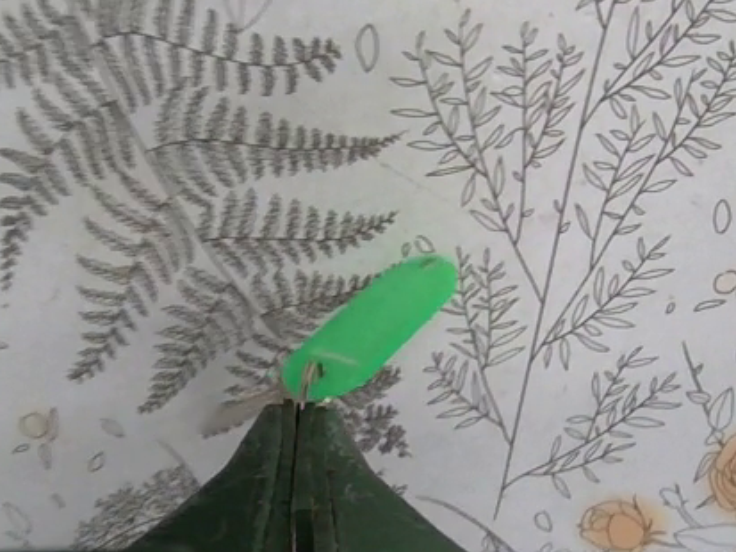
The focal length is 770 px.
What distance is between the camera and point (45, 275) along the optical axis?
0.18 metres

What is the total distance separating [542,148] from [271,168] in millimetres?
61

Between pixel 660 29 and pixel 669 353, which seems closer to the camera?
pixel 660 29

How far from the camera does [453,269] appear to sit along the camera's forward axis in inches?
7.29

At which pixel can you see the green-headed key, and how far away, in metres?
[371, 321], 0.188 metres

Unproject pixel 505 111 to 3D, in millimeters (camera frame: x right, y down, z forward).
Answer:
(30, -36, 174)

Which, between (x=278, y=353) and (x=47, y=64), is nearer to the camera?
(x=47, y=64)

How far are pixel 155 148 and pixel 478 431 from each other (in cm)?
10.7

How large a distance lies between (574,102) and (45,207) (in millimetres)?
123

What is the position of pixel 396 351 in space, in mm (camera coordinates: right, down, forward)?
(7, 19, 192)

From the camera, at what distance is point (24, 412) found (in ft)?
0.65

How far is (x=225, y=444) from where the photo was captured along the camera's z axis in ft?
0.66

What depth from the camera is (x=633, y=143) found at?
6.95 inches

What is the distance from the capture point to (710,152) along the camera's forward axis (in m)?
0.18

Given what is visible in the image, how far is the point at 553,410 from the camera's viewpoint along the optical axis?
198mm

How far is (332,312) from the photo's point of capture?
189 mm
